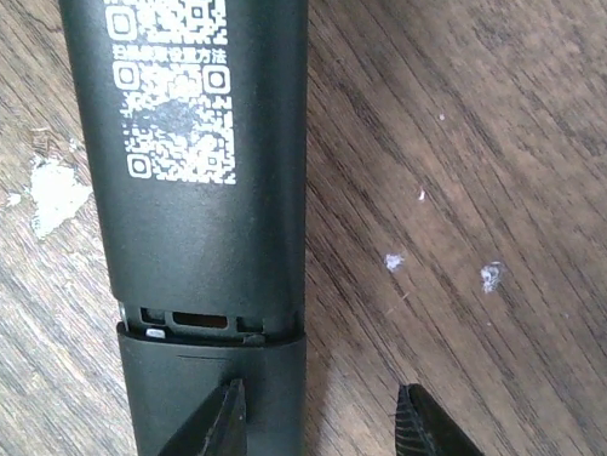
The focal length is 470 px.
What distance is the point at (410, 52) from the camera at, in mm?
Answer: 108mm.
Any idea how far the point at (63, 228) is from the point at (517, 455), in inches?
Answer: 5.2in.
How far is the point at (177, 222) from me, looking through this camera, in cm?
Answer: 8.2cm.
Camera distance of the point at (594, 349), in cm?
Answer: 11.0cm.
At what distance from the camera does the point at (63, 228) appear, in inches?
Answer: 5.0in.
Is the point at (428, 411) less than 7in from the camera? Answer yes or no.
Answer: Yes.
